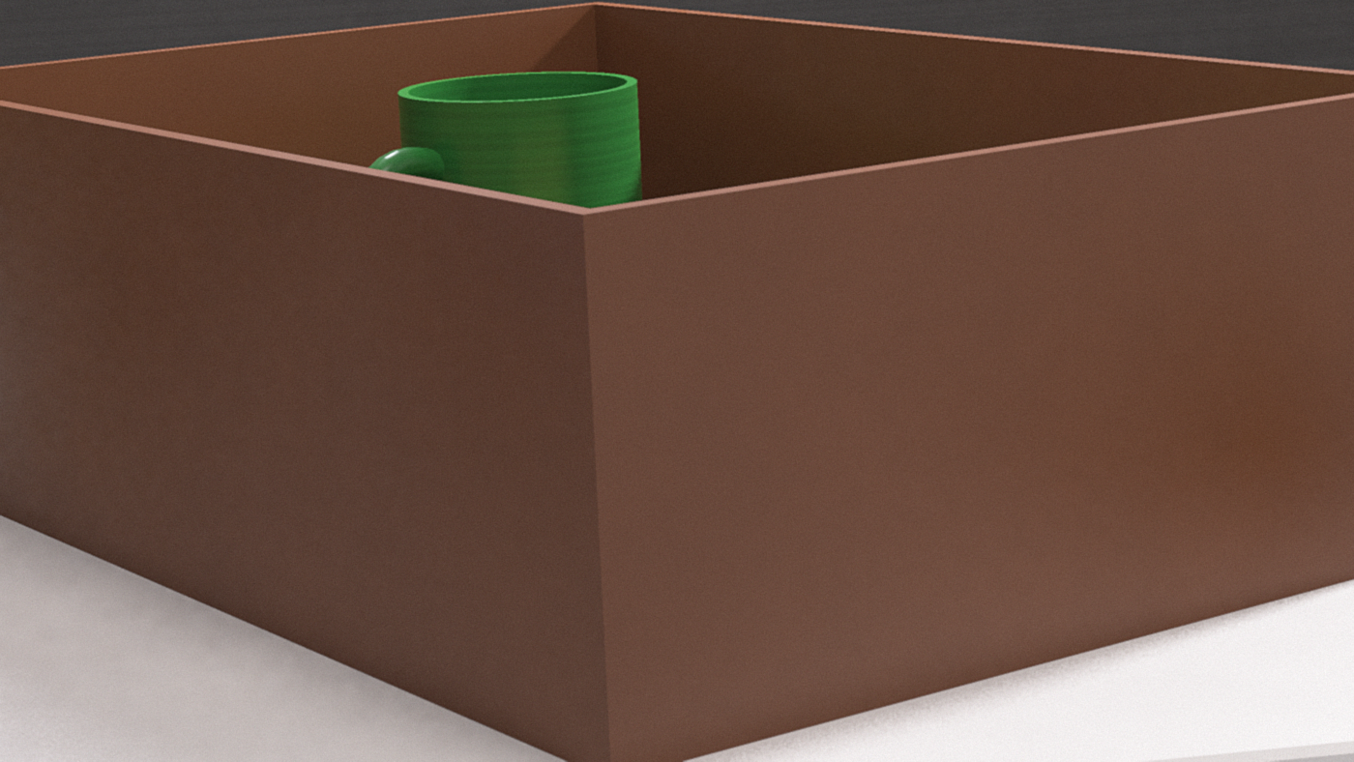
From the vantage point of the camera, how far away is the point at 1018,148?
28.27 inches

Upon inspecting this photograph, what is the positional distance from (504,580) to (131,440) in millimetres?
182

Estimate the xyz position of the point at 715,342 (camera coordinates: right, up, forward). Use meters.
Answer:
(0.008, 0.008, 0.677)

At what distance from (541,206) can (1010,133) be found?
0.29 m

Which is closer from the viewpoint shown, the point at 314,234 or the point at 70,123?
the point at 314,234

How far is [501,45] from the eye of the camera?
107.8cm

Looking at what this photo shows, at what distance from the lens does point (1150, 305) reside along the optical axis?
29.46 inches

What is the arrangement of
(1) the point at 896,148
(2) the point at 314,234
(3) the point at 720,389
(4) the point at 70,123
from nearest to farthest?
(3) the point at 720,389 → (2) the point at 314,234 → (4) the point at 70,123 → (1) the point at 896,148

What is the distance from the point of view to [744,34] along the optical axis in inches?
40.53

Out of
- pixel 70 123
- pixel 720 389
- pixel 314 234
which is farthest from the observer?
pixel 70 123

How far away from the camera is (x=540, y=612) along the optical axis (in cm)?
69.1

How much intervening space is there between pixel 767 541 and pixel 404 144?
0.33m

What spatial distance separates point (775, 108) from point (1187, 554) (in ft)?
0.98

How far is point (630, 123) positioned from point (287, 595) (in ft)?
0.81

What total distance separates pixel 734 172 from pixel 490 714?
0.36m

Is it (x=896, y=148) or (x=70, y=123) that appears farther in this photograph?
(x=896, y=148)

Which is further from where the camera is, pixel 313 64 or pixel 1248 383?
pixel 313 64

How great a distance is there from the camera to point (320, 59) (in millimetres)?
1039

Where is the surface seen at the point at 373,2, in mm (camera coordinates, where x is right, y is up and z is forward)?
(-127, 159, 1357)

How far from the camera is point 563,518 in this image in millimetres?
677

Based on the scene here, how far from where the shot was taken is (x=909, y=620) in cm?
72.0

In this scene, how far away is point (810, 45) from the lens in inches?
39.45

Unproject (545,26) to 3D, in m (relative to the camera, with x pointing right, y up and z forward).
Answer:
(-0.044, 0.119, 1.087)
